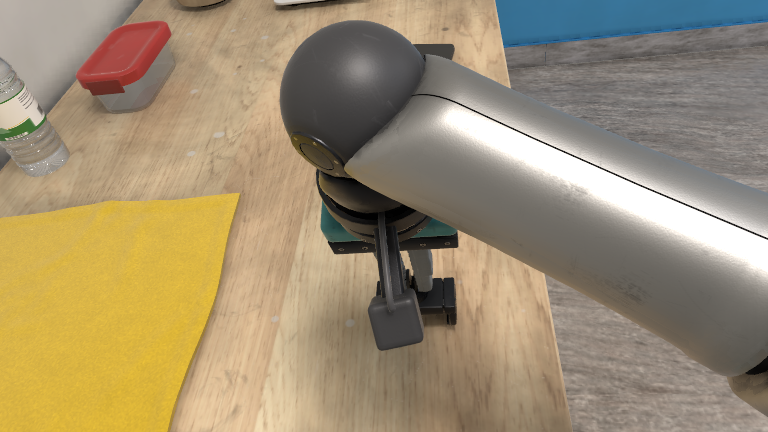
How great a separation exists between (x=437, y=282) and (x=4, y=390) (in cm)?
40.1

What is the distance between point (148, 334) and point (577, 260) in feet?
1.457

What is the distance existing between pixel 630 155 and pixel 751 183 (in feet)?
6.095

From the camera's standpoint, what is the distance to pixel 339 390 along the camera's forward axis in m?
0.457

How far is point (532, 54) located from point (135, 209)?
2.013 m

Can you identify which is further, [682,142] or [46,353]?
[682,142]

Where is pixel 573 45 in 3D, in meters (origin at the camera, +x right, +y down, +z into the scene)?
(0.779, -0.701, 2.279)

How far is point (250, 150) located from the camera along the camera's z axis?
0.713 m

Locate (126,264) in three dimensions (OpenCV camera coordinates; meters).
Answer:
(-0.274, 0.052, 0.590)

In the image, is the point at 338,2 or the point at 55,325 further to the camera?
the point at 338,2

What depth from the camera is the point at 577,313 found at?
1487mm

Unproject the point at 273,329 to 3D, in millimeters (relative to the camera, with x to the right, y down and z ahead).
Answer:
(-102, 104, 510)

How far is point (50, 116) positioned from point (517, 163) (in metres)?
0.868

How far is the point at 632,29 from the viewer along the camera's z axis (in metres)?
2.228

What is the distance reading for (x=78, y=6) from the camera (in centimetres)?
96.7

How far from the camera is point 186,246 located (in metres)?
0.598

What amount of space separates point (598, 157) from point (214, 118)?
0.673m

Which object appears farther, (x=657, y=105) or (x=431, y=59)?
(x=657, y=105)

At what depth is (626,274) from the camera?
19.2cm

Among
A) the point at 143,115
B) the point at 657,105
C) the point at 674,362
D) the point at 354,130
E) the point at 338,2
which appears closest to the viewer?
the point at 354,130

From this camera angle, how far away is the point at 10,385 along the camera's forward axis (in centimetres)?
50.2

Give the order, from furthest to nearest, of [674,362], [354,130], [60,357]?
[674,362] > [60,357] > [354,130]

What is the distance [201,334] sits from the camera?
0.511m
